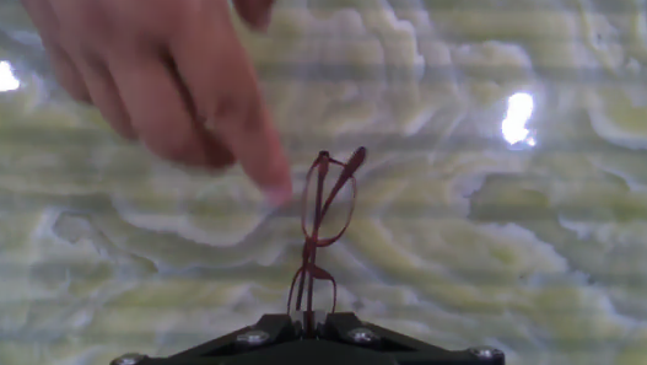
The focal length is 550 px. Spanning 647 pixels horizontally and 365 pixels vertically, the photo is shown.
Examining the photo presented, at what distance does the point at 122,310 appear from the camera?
33.2 cm

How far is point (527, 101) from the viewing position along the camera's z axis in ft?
1.043

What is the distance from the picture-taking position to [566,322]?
33.6cm

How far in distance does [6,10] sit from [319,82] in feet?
0.588

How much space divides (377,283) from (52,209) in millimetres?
195

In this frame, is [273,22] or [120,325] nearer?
[273,22]

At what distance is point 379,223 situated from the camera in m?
0.327

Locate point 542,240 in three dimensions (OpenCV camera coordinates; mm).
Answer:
(128, 34, 329)

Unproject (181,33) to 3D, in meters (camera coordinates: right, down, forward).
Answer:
(-0.045, -0.047, 0.176)

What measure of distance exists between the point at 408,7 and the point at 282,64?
77mm

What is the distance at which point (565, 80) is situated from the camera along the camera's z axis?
317mm

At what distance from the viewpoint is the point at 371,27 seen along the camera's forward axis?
0.312m

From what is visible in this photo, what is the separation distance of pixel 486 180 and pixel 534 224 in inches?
1.53

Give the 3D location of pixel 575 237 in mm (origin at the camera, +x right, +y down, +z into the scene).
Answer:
(148, 32, 329)

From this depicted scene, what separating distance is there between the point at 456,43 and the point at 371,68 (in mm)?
50

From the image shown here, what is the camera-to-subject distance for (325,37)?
312 millimetres

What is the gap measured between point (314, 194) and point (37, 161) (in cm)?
16.1

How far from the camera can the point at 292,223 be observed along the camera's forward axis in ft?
1.069

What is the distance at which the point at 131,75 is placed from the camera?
7.35 inches
